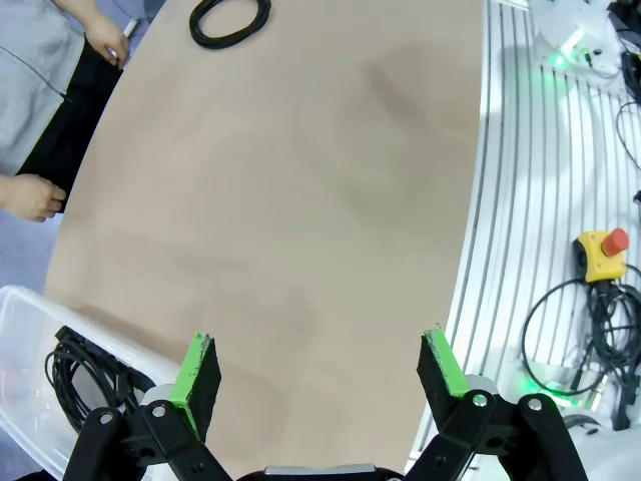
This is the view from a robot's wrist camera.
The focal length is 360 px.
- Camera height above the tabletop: 42 centimetres
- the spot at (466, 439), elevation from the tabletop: 33 centimetres
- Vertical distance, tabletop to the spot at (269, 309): 0 centimetres
